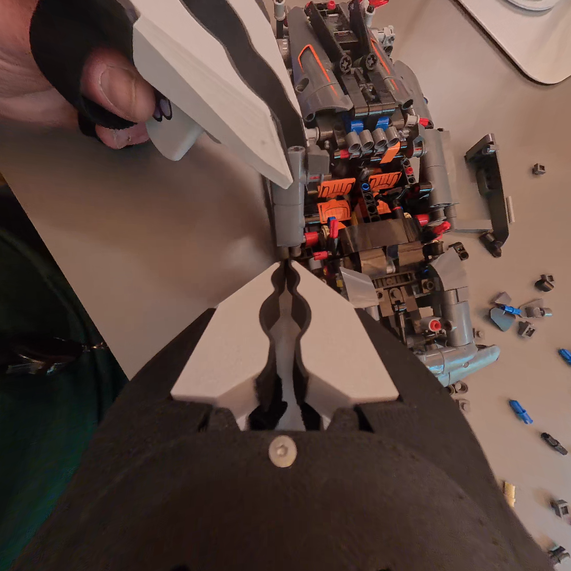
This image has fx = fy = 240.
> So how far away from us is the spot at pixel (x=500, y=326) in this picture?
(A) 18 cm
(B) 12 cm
(A) 18 cm
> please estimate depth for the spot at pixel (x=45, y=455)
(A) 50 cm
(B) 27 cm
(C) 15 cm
(C) 15 cm
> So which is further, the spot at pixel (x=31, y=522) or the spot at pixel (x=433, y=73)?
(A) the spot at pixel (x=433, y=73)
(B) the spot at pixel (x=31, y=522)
(A) the spot at pixel (x=433, y=73)
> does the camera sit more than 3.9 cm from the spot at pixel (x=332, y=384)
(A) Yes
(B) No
(A) Yes
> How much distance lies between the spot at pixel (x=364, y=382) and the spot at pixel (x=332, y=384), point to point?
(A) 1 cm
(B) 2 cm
(A) 1 cm
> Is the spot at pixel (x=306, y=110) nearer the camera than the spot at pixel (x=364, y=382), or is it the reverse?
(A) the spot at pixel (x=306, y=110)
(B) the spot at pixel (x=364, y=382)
(B) the spot at pixel (x=364, y=382)
